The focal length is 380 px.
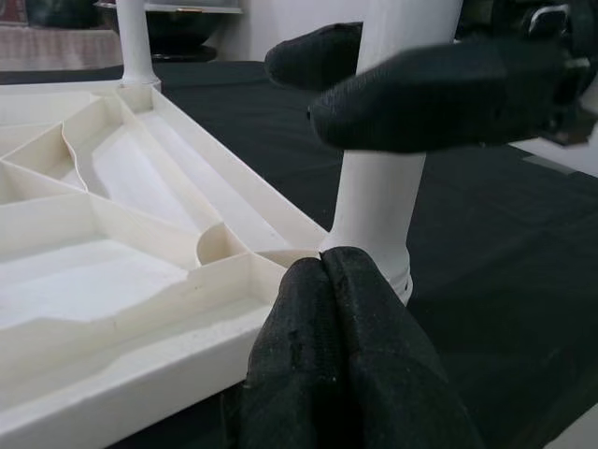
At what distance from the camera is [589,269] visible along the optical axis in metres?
0.331

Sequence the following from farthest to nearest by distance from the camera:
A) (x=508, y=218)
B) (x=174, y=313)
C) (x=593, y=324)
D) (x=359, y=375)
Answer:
1. (x=508, y=218)
2. (x=593, y=324)
3. (x=174, y=313)
4. (x=359, y=375)

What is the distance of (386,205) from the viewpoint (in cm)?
18.2

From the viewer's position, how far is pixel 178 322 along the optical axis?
0.539 feet

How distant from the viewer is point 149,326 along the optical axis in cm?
15.6

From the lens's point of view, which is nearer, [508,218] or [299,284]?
[299,284]

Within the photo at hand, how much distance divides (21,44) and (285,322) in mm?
1315

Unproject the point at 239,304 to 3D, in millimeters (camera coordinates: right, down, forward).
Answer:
(-28, 37, 177)

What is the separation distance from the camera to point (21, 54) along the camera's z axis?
103.0cm

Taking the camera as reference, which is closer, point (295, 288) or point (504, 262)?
point (295, 288)

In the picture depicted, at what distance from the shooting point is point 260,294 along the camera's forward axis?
17.9cm

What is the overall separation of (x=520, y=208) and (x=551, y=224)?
0.115 ft

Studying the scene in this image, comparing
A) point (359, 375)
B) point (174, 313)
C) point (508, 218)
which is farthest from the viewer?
point (508, 218)

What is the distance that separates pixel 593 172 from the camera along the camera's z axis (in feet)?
1.718

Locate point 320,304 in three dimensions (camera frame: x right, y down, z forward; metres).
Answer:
(0.004, 0.015, 0.071)

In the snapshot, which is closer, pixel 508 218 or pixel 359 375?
pixel 359 375

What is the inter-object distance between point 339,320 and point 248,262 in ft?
0.391

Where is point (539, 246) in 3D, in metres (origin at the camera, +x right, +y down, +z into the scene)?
(0.223, 0.020, 0.349)

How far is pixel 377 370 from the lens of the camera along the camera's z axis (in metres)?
0.059

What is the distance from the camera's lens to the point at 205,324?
16.5cm

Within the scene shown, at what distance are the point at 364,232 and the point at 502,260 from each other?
0.623 ft
